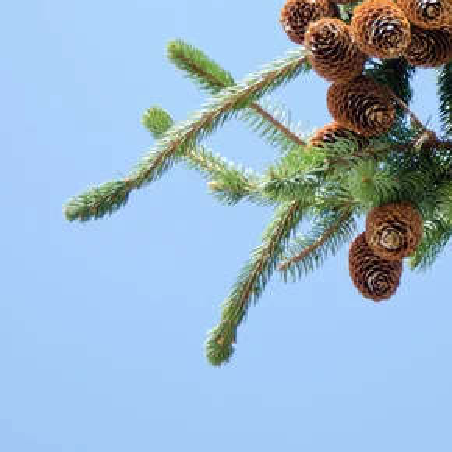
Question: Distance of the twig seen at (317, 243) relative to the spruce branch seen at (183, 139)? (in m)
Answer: 0.19 meters

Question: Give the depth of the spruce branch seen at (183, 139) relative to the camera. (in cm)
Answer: 150 centimeters

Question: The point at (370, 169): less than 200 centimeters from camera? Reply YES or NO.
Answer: YES

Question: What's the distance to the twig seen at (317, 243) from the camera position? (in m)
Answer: 1.61 meters

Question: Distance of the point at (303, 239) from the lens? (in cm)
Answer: 162 centimeters

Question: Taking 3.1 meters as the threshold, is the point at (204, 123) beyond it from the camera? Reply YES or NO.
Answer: NO

